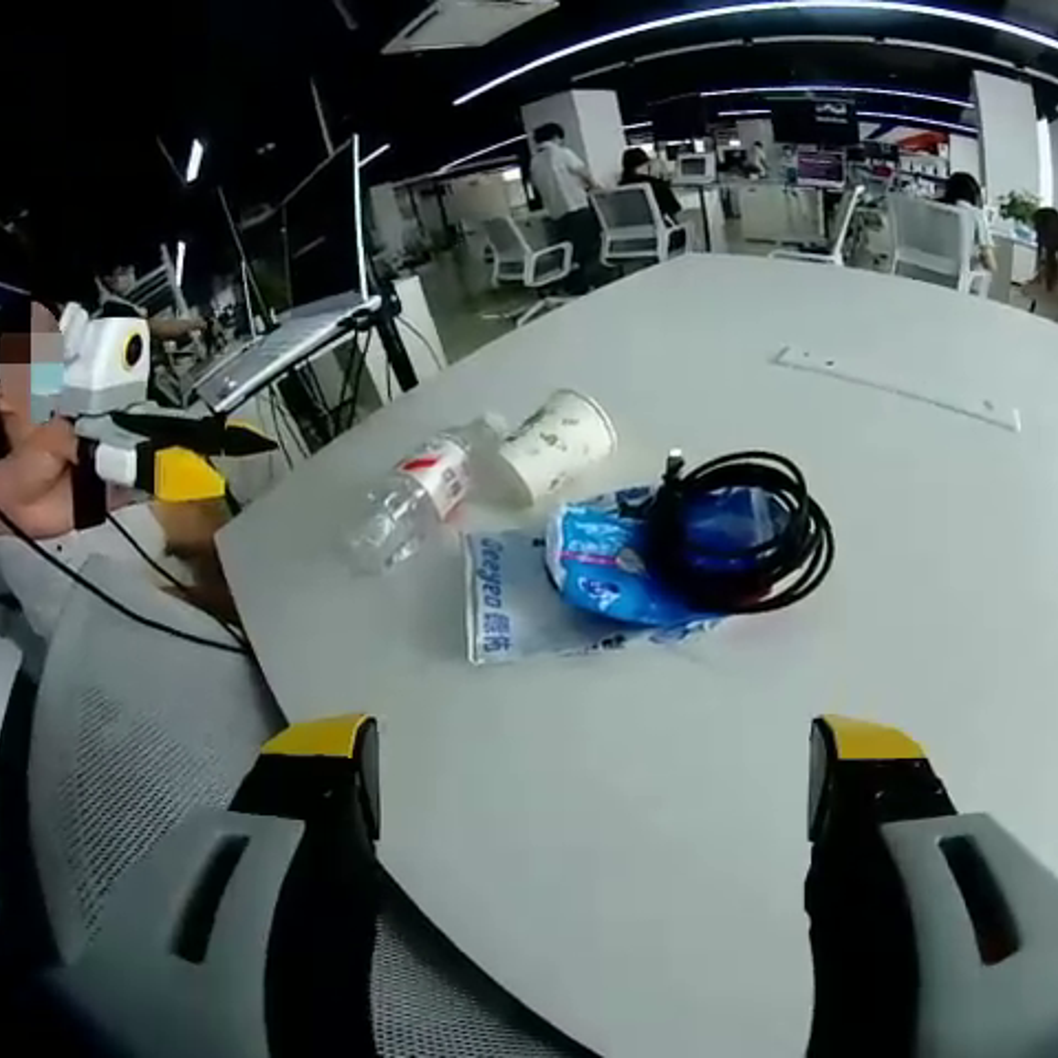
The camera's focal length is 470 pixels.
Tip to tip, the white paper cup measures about 9 centimeters.
